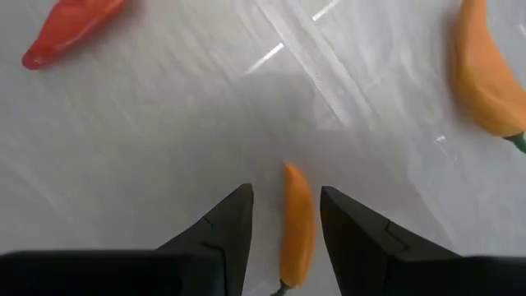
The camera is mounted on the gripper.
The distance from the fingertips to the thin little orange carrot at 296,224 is 1.4 centimeters.
